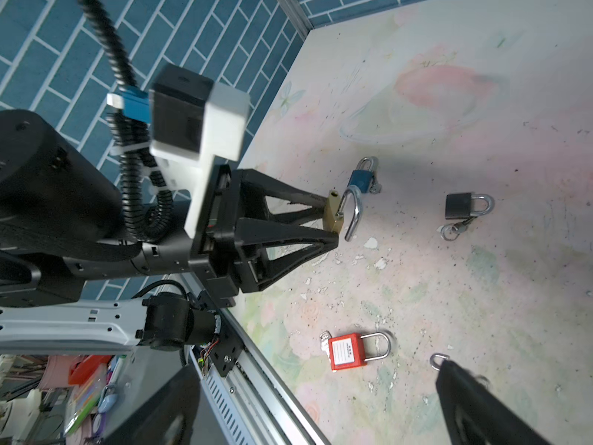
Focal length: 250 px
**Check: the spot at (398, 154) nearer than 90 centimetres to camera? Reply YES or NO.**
YES

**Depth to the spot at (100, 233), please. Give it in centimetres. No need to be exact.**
18

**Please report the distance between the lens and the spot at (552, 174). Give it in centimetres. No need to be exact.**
27

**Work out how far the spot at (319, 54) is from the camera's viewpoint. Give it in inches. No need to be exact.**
26

